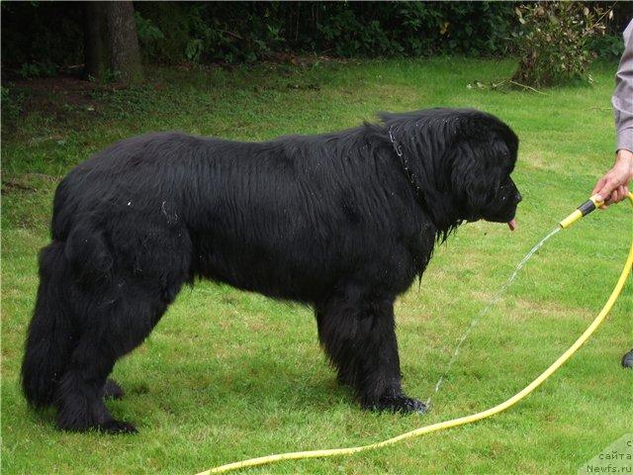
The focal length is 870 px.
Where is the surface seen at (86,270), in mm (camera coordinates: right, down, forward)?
(-1156, 167, 4355)

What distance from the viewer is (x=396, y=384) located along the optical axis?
4.95m

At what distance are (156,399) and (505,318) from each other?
282cm

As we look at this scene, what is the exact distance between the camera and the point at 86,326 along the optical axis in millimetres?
4426

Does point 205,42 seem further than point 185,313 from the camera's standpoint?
Yes

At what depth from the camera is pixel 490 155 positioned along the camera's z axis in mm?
4840

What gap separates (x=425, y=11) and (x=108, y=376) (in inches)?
526

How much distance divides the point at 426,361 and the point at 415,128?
1.65 metres

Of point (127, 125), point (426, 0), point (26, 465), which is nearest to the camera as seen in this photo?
point (26, 465)

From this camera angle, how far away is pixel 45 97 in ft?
39.0

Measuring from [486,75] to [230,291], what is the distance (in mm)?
10382

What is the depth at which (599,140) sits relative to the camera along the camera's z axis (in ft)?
41.2

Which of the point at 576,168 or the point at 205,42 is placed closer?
the point at 576,168

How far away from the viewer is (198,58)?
14711mm

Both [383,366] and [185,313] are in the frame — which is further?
[185,313]

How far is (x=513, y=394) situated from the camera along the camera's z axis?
16.9ft

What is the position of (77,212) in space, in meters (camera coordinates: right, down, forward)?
(-1.21, -0.13, 4.39)

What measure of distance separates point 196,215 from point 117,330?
2.33ft

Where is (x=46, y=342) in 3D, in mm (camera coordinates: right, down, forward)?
(-1402, 548, 4508)

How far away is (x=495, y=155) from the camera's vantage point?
4.85 meters

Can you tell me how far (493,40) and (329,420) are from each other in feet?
46.7

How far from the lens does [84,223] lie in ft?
14.3

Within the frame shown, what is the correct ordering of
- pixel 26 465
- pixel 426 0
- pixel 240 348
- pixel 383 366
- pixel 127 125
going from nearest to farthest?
pixel 26 465 → pixel 383 366 → pixel 240 348 → pixel 127 125 → pixel 426 0
